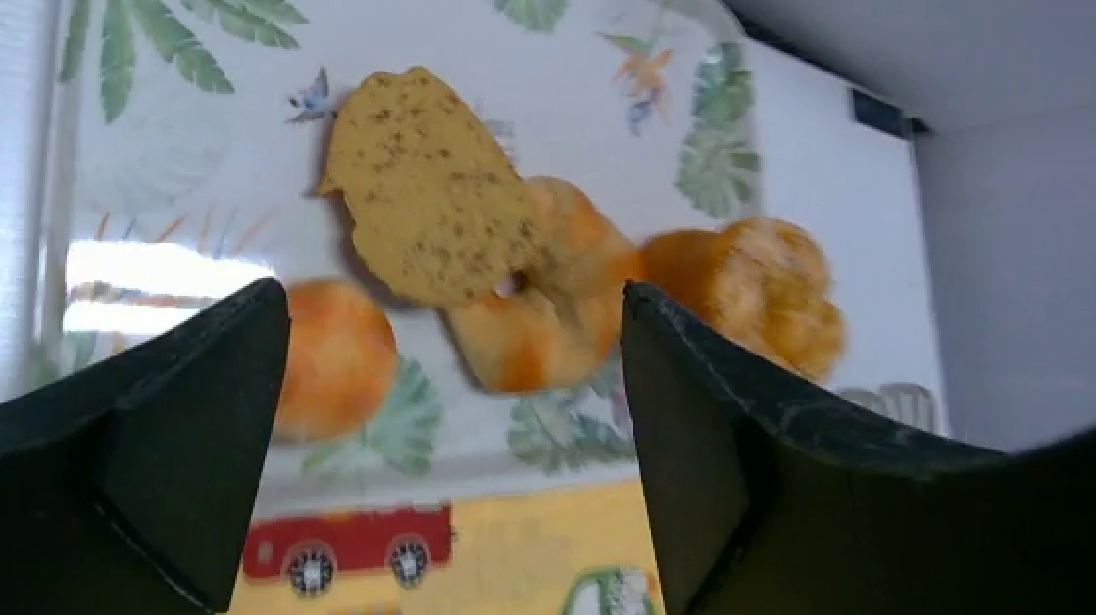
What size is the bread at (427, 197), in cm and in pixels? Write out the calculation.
Actual size ≈ 10.0 cm
Endpoints: (356, 90), (490, 290)
Size in pixels = √((490 - 356)² + (290 - 90)²) = 241 px
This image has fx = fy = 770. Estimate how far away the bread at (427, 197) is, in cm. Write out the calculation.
Distance from the camera = focal length × actual size / size in pixels = 770 × 10.0 / 241 = 32.0 cm
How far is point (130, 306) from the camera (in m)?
0.280
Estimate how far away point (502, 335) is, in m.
0.348
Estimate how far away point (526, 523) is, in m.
0.373
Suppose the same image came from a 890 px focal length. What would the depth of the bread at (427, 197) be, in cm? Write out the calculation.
Distance from the camera = focal length × actual size / size in pixels = 890 × 10.0 / 241 = 36.9 cm
